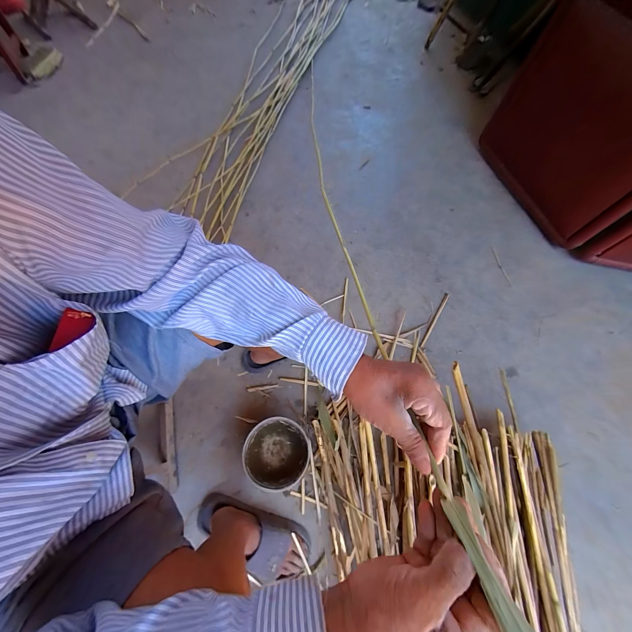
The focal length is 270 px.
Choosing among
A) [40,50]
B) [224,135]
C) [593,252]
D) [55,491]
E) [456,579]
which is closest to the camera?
[456,579]

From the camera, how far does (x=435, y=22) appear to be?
1601 millimetres

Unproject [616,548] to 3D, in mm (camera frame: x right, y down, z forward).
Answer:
(783, 606, 698)

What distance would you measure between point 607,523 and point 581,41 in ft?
4.725

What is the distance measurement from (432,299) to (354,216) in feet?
1.527

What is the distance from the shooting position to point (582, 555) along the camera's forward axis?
2.277ft

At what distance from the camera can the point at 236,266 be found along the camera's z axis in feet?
0.983

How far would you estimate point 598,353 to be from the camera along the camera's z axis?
3.046ft

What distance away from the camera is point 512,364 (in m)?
0.886

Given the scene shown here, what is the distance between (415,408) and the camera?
251 mm

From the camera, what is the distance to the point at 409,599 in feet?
0.608

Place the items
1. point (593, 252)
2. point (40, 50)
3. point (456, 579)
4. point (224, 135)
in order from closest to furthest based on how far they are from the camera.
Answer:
point (456, 579), point (593, 252), point (224, 135), point (40, 50)

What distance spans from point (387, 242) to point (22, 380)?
1.055m

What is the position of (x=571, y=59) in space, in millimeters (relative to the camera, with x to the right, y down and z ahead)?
(861, -863, 901)

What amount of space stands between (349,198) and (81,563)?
1241 mm

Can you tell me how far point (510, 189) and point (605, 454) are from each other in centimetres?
109.6

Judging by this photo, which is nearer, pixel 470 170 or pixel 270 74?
pixel 470 170

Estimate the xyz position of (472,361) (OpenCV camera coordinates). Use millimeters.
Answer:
(508, 148, 869)

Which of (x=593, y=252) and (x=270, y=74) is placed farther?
(x=270, y=74)

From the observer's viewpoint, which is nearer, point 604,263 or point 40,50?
point 604,263

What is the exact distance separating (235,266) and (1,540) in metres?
0.269

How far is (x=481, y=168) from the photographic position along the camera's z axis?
125.4 cm

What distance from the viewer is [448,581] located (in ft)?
0.616
